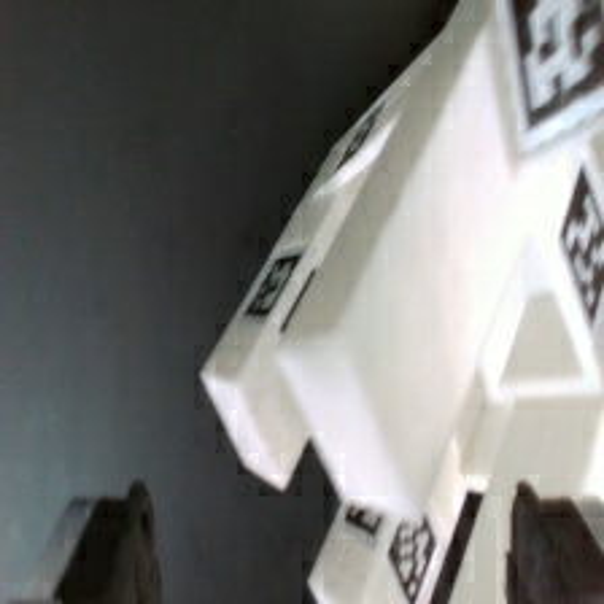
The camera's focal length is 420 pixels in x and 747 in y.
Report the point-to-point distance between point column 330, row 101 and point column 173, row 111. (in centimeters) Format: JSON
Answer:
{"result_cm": 7.4}
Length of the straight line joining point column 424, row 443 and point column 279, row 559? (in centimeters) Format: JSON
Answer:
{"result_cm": 15.7}
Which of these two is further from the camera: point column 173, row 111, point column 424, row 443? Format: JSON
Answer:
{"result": "point column 173, row 111"}
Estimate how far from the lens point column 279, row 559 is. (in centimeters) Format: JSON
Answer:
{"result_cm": 23.9}
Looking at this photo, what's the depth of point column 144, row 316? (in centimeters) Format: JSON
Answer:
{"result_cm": 21.5}
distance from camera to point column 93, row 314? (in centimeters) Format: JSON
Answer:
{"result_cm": 21.3}
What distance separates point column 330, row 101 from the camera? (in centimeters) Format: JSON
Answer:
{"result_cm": 20.5}
